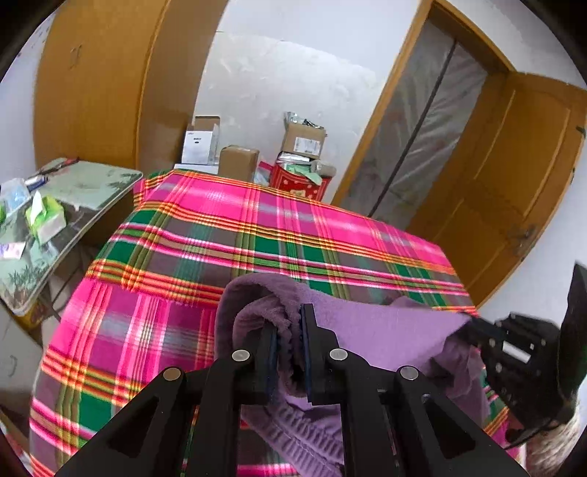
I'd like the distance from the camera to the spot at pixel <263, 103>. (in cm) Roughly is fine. Around 101 cm.
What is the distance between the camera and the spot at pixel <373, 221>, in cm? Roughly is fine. 55 cm, roughly.
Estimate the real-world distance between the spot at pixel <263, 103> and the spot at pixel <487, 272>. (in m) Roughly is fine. Roughly 1.51 m in a straight line.
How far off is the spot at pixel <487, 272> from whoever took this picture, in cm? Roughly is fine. Its depth is about 89 cm.
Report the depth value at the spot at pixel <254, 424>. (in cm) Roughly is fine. That's 12 cm.
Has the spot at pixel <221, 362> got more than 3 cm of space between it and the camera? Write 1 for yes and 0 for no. 1
